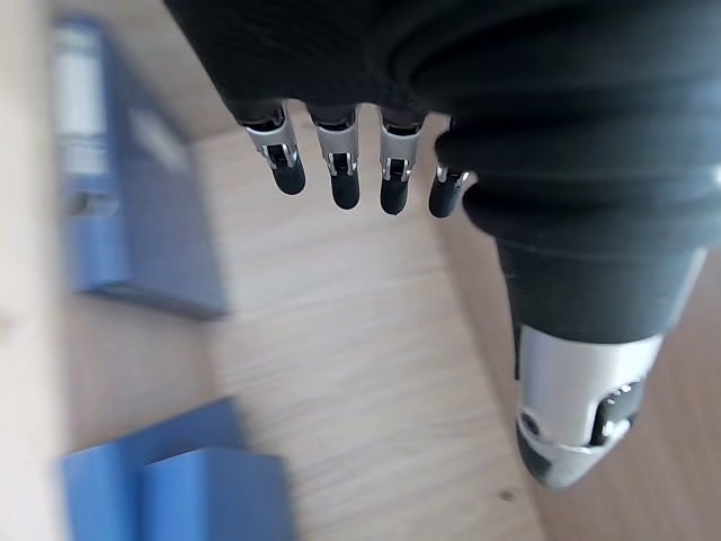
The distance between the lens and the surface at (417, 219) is 56.9 centimetres.
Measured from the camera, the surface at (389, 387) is 51.6 centimetres away.
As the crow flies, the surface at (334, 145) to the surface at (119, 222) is 27.4 centimetres.
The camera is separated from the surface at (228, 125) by 57.7 centimetres.
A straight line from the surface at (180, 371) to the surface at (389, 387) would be 27.5 centimetres long.
